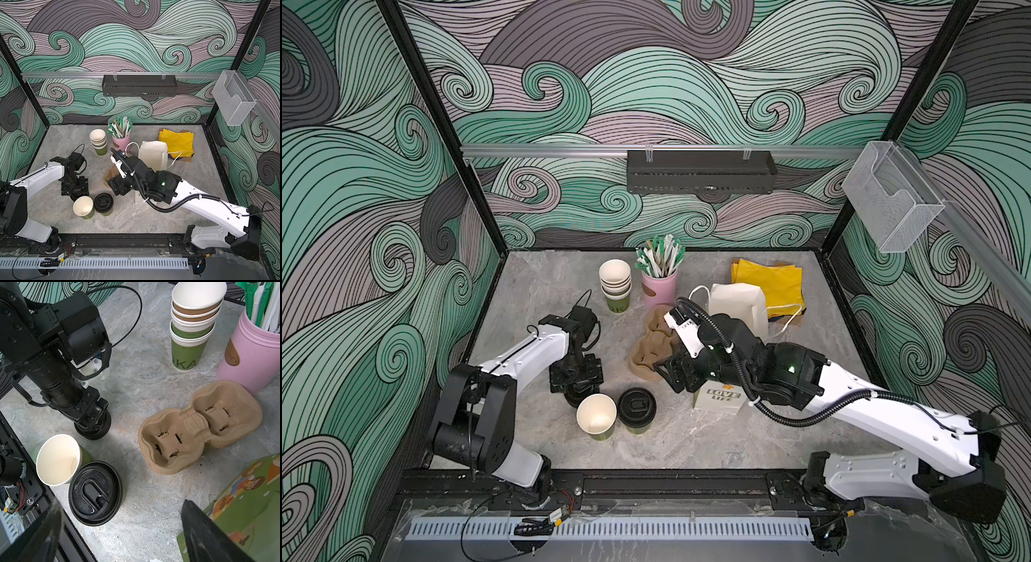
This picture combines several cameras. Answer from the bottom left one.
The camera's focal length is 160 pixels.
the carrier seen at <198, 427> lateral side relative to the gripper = right
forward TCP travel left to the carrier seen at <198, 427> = 18.1 centimetres
